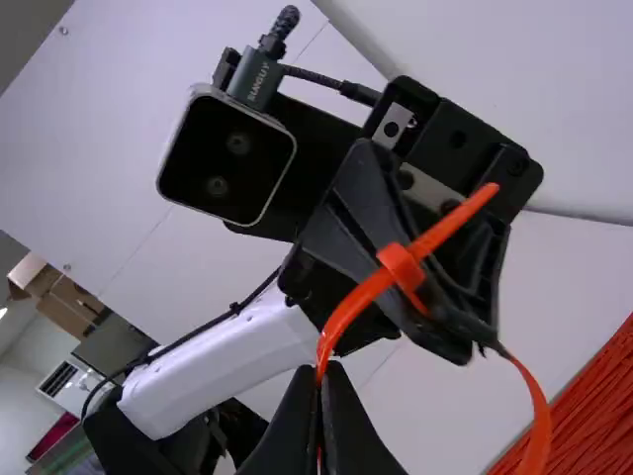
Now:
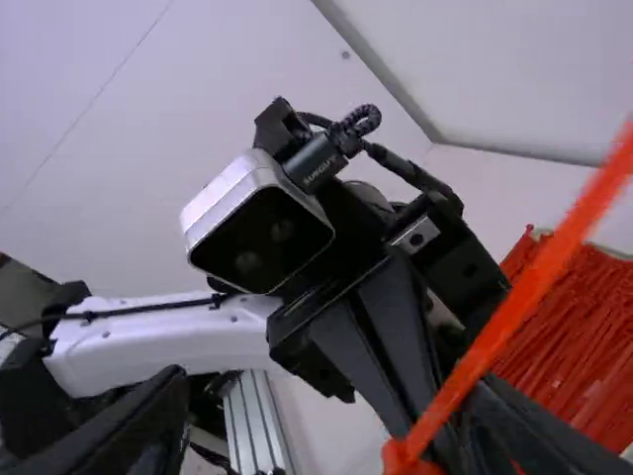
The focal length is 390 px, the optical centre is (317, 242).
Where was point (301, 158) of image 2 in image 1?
moved
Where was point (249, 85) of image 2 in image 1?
hidden
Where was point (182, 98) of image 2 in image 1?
hidden
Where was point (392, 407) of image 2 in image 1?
moved
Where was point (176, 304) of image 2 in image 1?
moved
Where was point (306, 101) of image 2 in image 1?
hidden
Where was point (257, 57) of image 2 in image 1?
hidden
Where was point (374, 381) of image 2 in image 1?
moved
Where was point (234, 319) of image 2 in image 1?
moved
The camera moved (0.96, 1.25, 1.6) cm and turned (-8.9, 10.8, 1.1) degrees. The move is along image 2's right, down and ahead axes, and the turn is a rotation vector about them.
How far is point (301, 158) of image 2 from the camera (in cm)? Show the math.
In image 1: it moved, so can't triangulate
Depth by eye ≈ 13.2 cm
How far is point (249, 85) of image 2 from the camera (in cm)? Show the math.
In image 1: hidden, so can't triangulate
Depth by eye ≈ 78.3 cm
